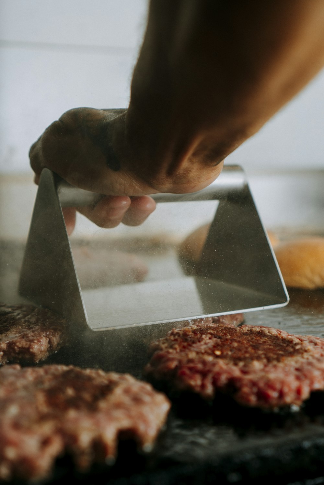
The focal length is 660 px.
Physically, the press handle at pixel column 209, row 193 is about 12.8 cm in length.
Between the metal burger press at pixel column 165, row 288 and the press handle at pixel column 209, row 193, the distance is 7.2 cm.
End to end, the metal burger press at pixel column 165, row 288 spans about 16.8 cm.
